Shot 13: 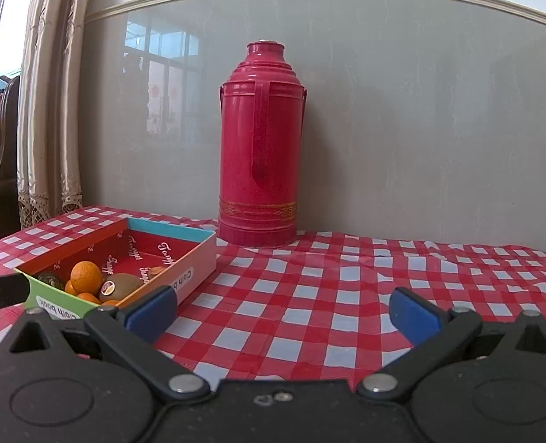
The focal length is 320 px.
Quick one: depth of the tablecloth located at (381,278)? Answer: roughly 44.5 cm
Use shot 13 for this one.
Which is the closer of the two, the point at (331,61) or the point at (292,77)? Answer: the point at (292,77)
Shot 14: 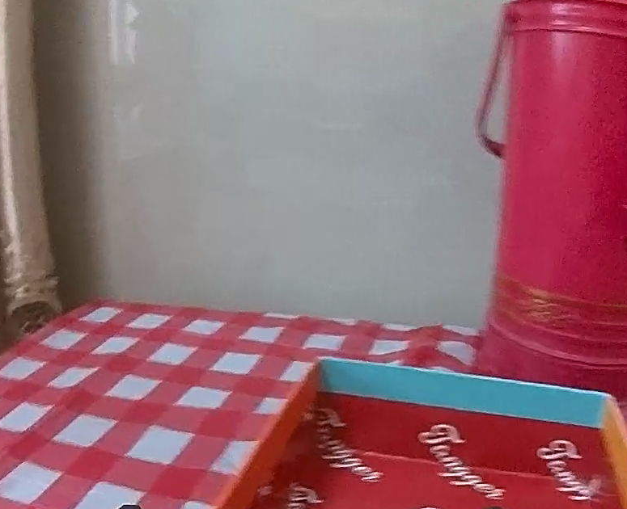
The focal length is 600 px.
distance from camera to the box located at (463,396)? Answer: roughly 31.1 cm
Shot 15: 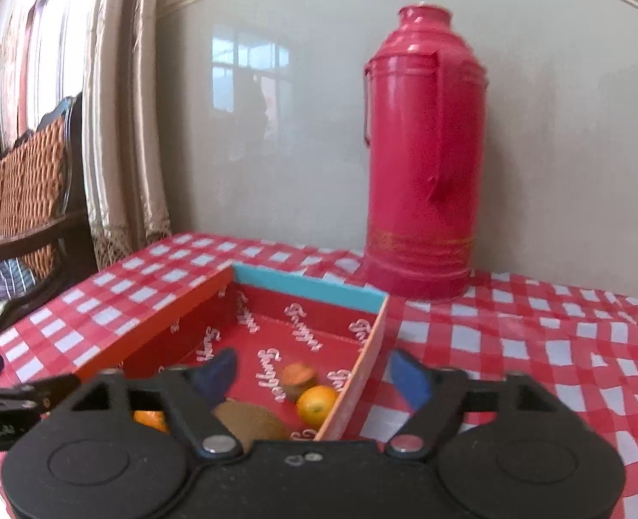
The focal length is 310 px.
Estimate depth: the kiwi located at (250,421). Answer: roughly 16.0 cm
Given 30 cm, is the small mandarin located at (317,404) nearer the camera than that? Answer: yes
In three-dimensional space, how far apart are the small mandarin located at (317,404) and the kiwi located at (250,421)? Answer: roughly 4.7 cm
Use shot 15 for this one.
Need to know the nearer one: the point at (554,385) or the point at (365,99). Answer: the point at (554,385)
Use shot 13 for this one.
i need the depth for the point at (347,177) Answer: roughly 64.5 cm
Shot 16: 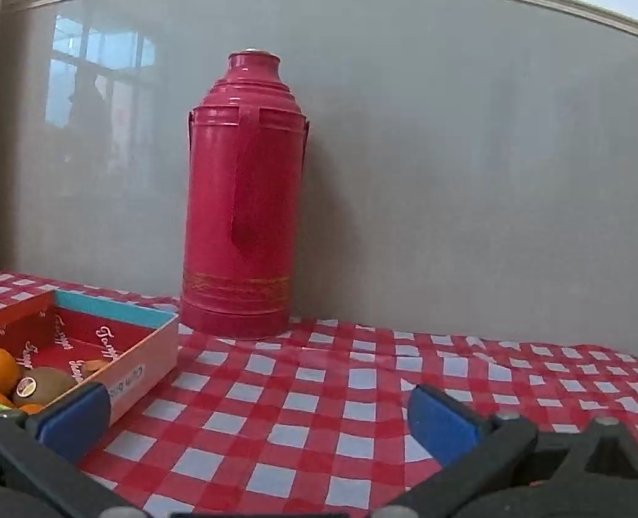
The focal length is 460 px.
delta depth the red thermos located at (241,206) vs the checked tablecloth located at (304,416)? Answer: roughly 11.3 cm
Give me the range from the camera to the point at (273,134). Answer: roughly 51.6 cm
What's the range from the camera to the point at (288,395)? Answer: roughly 42.5 cm
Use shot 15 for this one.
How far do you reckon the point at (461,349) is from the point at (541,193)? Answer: roughly 29.2 cm
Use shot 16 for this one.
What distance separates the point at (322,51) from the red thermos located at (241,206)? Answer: roughly 29.6 cm
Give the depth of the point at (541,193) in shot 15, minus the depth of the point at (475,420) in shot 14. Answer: 7.5 cm
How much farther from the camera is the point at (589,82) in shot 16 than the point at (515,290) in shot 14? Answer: 17.3 cm
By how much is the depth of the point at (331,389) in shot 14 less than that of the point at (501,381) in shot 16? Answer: 16.4 cm
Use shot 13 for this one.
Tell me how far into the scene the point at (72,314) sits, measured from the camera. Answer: roughly 26.2 cm
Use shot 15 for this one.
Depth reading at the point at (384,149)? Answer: roughly 33.6 cm
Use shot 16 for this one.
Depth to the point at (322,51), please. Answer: roughly 63.5 cm
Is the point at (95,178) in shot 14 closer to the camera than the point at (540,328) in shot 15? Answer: no
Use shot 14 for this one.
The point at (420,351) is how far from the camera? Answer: roughly 45.2 cm
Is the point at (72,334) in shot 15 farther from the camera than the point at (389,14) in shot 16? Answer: no
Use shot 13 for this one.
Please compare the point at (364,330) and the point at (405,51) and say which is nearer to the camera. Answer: the point at (364,330)
